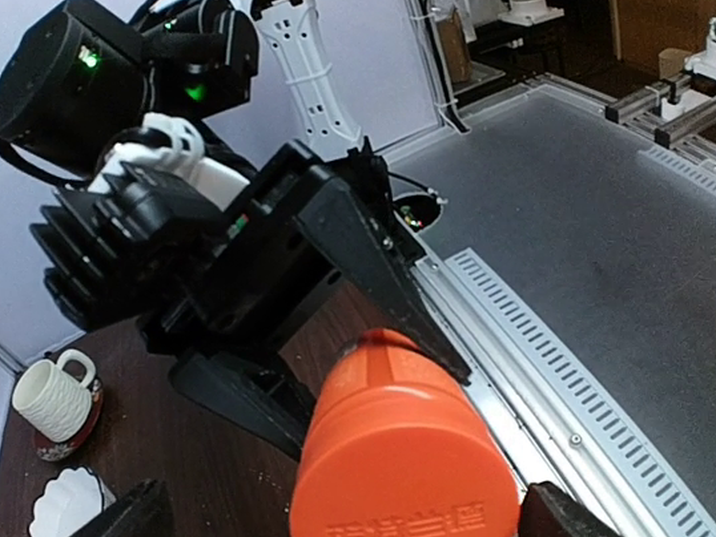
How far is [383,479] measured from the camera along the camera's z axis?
0.084 meters

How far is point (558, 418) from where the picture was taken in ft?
1.186

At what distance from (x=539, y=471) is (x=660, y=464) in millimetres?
109

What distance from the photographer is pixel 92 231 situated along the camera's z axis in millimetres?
76

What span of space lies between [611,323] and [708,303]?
0.392ft

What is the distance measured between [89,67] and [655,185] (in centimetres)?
64.7

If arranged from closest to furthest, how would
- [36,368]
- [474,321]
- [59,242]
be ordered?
[59,242]
[474,321]
[36,368]

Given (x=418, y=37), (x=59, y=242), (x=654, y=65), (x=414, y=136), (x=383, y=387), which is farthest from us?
(x=654, y=65)

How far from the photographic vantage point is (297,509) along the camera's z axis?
3.34 inches

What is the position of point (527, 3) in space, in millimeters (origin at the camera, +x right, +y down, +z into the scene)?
(498, -774, 1090)

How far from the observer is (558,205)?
56.0 cm

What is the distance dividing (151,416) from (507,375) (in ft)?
1.441

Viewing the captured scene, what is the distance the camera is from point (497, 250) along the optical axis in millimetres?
538

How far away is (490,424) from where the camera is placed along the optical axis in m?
0.381

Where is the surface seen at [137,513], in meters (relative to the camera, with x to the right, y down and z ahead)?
(-0.045, 0.050, 0.074)

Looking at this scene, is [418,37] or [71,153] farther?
[418,37]

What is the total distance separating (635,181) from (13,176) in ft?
3.169

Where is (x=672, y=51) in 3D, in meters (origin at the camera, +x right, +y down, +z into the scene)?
(1.774, -1.229, 1.897)

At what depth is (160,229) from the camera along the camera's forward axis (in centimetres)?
8.4

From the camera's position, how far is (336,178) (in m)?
0.150

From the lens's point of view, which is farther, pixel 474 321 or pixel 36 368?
pixel 36 368

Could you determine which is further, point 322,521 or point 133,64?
point 133,64

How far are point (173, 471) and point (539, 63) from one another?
1476mm
